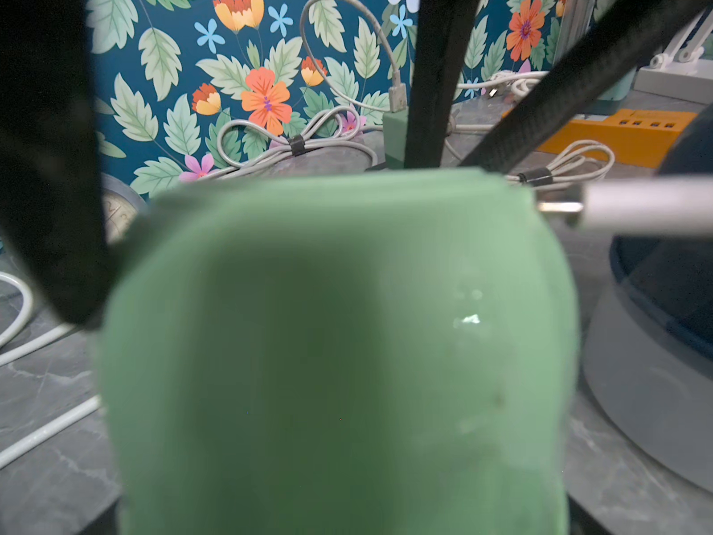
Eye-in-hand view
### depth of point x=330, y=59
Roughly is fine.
45 cm

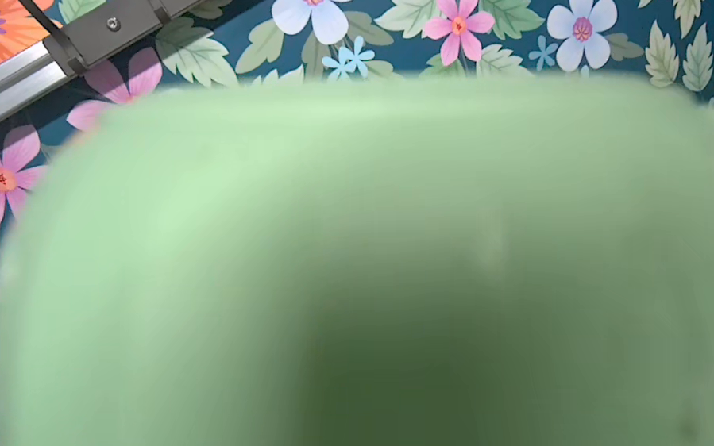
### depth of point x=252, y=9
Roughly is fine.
51 cm

